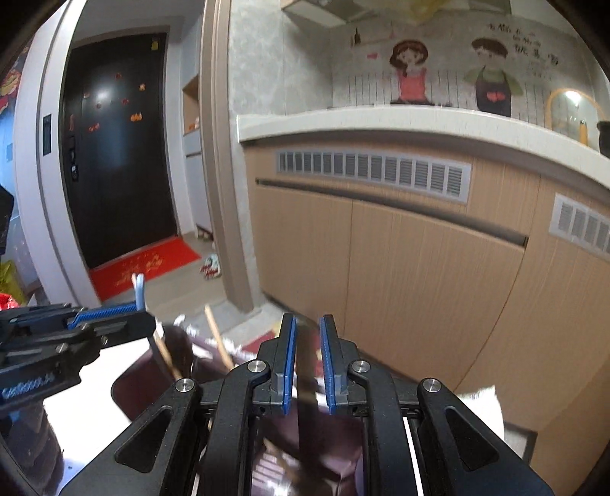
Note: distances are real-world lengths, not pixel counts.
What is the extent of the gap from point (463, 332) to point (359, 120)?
1.873 ft

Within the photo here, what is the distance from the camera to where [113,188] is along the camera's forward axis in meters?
1.524

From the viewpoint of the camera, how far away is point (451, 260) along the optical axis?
17.80 inches

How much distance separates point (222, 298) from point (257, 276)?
299mm

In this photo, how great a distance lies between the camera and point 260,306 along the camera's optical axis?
3.893ft

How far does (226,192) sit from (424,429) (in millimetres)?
936

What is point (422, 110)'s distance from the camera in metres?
0.353

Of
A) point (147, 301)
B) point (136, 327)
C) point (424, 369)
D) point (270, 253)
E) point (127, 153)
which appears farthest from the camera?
point (127, 153)

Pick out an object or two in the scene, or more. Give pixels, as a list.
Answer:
- thin dark utensil (305, 366)

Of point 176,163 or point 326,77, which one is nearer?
point 326,77

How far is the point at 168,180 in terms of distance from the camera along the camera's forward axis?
1.867 m

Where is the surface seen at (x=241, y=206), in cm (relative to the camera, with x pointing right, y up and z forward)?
(-26.7, 21.6, 93.3)

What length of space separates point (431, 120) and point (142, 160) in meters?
2.245

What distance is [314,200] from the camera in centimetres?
68.9

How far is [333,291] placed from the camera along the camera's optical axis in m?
0.777

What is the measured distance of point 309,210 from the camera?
0.719 meters

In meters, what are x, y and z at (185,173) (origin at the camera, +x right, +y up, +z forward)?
(-1.119, 0.796, 1.872)

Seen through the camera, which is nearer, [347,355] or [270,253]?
[347,355]
